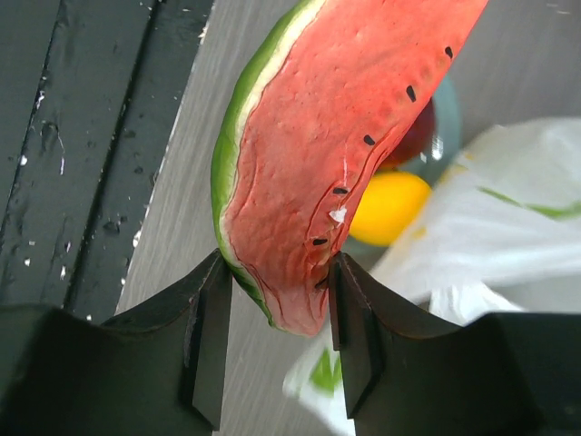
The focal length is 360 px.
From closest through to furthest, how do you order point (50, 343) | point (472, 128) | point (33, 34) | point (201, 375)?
1. point (50, 343)
2. point (201, 375)
3. point (33, 34)
4. point (472, 128)

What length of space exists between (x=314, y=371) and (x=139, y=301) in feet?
0.683

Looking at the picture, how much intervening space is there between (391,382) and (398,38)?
9.4 cm

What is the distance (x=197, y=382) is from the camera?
8.6 centimetres

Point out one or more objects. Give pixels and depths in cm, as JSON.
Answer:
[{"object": "watermelon slice", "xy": [309, 163], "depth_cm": 11.5}, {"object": "dark red fruit", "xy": [419, 136], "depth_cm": 28.4}, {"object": "yellow fruit", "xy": [388, 207], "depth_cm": 29.8}]

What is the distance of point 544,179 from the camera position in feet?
0.822

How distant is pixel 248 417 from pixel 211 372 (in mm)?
341

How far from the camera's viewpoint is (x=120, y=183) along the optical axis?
315 mm

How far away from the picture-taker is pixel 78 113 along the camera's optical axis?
283 mm

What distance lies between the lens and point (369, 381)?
0.278ft

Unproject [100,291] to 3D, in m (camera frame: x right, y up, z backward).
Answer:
(-0.180, -0.069, -0.332)

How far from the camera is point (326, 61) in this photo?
4.05 inches

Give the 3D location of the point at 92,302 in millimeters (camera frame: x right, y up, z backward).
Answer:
(-189, -80, -333)

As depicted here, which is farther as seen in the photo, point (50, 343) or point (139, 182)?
point (139, 182)

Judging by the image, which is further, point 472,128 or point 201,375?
point 472,128

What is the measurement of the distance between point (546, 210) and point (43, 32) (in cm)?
38.4

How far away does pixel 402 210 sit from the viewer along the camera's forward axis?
29.8 centimetres

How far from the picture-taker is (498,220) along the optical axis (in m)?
0.241
